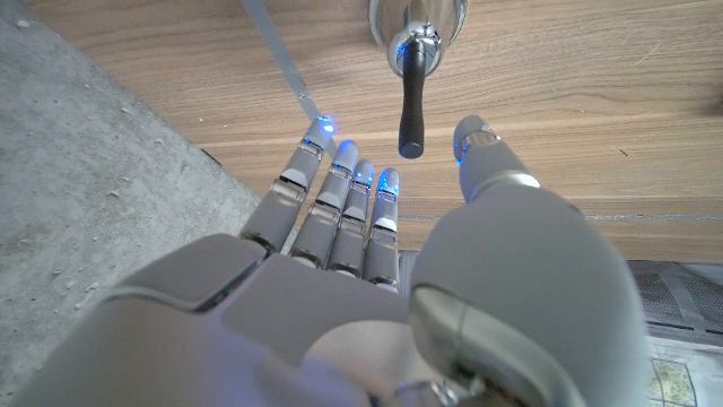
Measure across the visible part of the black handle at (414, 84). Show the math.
True span: about 8.2 cm
Edges: (410, 159), (417, 39)
Span in the image = sqrt((417 - 410)^2 + (159 - 39)^2) = 120 px
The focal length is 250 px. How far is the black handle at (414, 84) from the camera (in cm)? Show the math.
Distance = focal length * true span / span in the image = 250 * 8.2 / 120 = 17.1 cm
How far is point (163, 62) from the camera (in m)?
0.270
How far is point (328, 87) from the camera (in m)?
0.275
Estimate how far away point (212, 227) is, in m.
0.442
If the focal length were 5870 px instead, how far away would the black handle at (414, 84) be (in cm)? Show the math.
Distance = focal length * true span / span in the image = 5870 * 8.2 / 120 = 401.1 cm
